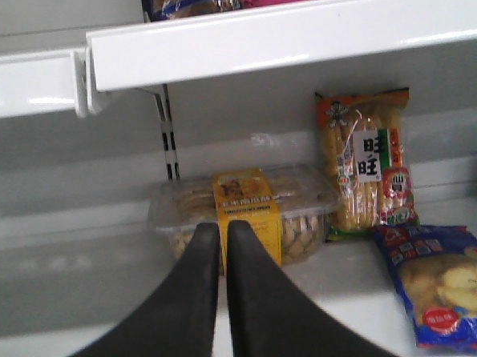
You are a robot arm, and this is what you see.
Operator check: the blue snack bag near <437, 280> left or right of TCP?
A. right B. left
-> A
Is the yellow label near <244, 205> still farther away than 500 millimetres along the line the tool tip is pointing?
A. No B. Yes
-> A
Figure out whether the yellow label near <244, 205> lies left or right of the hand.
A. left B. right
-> B
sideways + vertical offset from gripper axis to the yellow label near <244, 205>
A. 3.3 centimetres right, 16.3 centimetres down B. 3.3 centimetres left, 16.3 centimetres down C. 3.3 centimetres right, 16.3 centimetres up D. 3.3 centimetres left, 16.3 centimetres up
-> A
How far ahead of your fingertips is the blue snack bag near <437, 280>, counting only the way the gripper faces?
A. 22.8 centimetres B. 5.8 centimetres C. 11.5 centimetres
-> A
